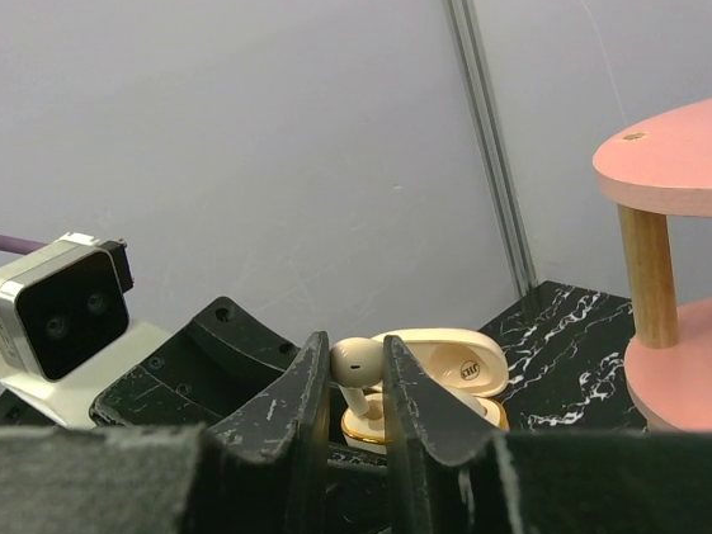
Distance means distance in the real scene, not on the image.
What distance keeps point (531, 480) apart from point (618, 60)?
0.712 meters

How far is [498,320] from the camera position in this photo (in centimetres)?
84.8

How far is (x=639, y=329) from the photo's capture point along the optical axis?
0.387 m

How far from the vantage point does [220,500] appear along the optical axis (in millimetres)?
41

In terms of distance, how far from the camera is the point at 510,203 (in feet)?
2.840

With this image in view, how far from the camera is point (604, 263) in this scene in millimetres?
785

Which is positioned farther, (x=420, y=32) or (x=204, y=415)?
(x=420, y=32)

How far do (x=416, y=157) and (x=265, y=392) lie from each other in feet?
2.343

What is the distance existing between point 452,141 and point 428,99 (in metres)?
0.079

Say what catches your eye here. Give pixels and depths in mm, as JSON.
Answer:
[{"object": "wireless bluetooth earbuds", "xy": [356, 359], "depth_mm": 142}]

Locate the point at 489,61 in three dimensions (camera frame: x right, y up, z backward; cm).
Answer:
(20.6, 31.8, -77.2)

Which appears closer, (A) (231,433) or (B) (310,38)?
(A) (231,433)

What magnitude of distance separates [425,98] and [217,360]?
653 mm

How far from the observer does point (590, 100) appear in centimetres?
66.8

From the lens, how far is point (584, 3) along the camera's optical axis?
61.3 cm

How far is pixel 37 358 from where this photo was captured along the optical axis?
178 millimetres

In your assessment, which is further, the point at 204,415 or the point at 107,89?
the point at 107,89

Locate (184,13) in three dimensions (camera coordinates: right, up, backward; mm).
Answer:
(-200, 295, -586)
